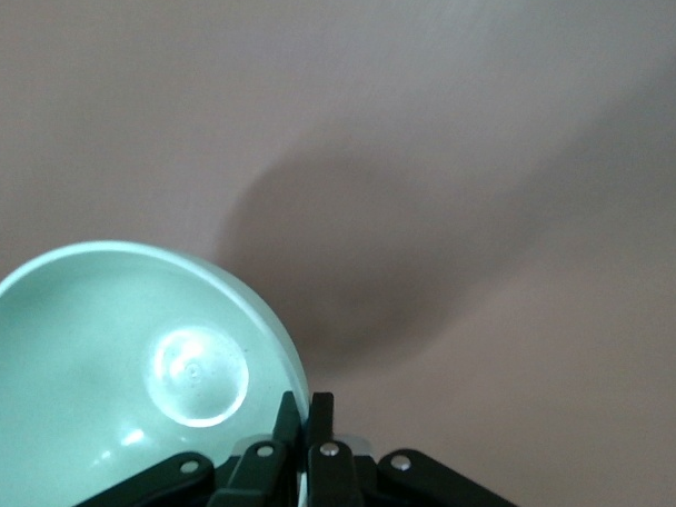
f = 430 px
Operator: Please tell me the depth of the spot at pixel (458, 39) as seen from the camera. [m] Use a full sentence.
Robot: From the look of it, the spot at pixel (458, 39) is 0.217m from the camera.
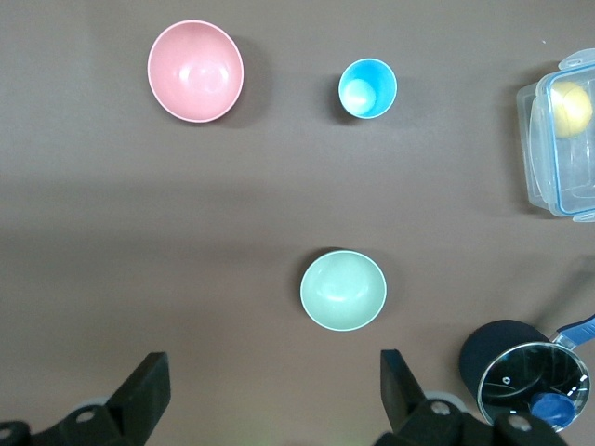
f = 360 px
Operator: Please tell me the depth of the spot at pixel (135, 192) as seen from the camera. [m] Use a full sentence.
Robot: From the look of it, the spot at pixel (135, 192) is 0.588m from the camera.
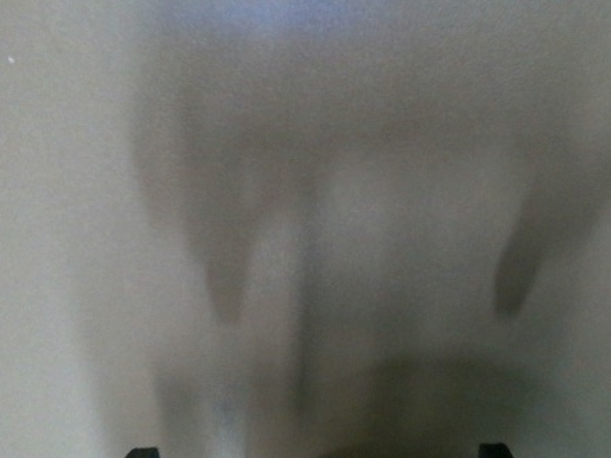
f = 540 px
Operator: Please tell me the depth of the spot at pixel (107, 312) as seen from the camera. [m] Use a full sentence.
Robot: From the look of it, the spot at pixel (107, 312) is 0.186m from the camera.
